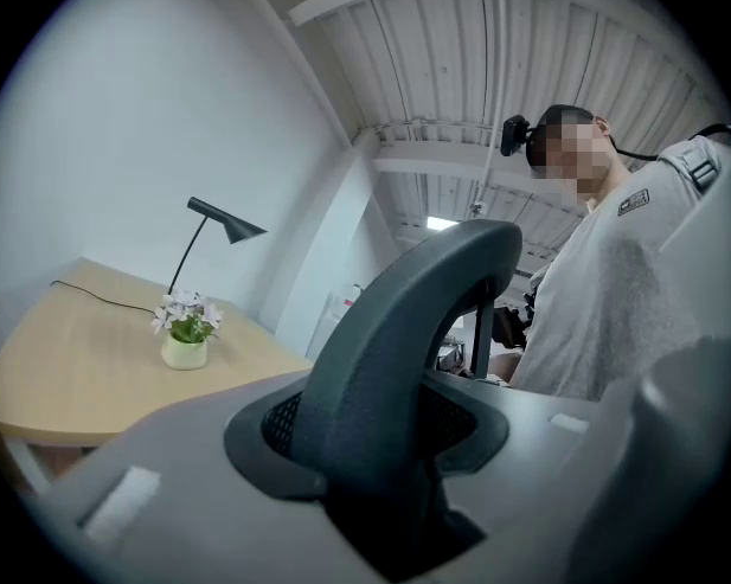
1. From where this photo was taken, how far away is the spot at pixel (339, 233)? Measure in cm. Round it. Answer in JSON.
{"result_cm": 167}
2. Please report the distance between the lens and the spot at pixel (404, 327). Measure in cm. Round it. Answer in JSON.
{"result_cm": 7}
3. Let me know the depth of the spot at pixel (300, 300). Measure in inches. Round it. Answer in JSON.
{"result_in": 58}
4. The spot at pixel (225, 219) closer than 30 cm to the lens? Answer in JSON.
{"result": false}
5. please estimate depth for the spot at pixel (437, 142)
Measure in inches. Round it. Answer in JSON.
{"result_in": 57}
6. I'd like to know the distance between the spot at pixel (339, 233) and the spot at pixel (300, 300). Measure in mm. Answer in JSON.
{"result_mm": 732}
